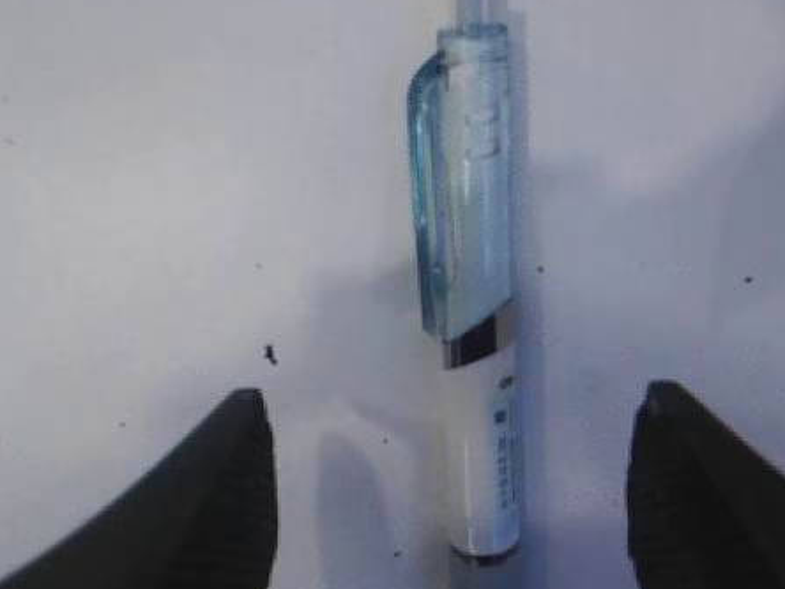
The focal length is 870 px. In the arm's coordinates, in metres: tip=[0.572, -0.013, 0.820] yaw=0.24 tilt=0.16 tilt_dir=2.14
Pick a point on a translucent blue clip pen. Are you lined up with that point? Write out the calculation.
Translucent blue clip pen: at (460, 92)
Spot straight below the gripper: (450, 357)
Offset right in the image: about 0.002 m
Offset up in the image: about 0.041 m
Image right, in the arm's axes = (cos(yaw), sin(yaw)) = (cos(0.24), sin(0.24)) = (0.971, 0.238)
Image up, in the arm's axes = (-sin(yaw), cos(yaw)) = (-0.238, 0.971)
Move = offset right * image right + offset up * image up = 0.002 * (0.971, 0.238) + 0.041 * (-0.238, 0.971) = (-0.008, 0.040) m
New position = tip + move = (0.572, -0.013) + (-0.008, 0.040) = (0.564, 0.027) m
Distance to move = sqrt((-0.008)^2 + 0.040^2) = 0.041 m
Lined up (within 0.02 m)? 0.041 >= 0.02, so no
